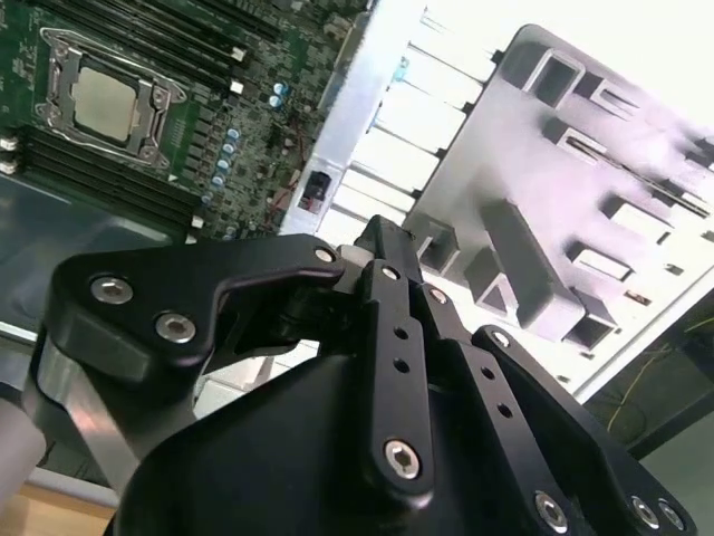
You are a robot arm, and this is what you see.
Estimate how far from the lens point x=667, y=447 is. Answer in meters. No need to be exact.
Around 1.77 m.
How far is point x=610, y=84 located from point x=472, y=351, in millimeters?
Just about 280 mm.
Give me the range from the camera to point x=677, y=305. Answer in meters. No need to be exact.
Depth: 0.42 m.
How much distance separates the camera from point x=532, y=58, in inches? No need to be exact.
Estimated at 11 in.
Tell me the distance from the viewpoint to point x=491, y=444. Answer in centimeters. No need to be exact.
8 cm.
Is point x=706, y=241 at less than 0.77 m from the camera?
yep
